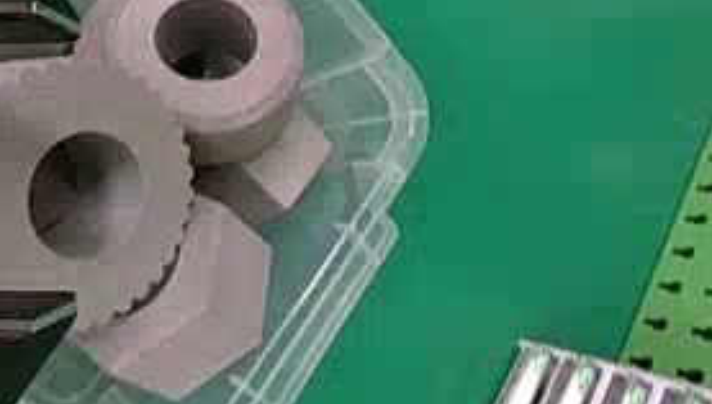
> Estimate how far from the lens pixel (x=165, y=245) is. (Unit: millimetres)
237 millimetres
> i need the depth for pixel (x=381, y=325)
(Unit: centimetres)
47.5 centimetres
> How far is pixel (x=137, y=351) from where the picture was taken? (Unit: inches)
9.1 inches
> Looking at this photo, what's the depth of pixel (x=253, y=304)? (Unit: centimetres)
26.8 centimetres
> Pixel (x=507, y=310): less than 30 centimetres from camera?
no
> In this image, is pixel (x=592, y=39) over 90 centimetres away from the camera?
no
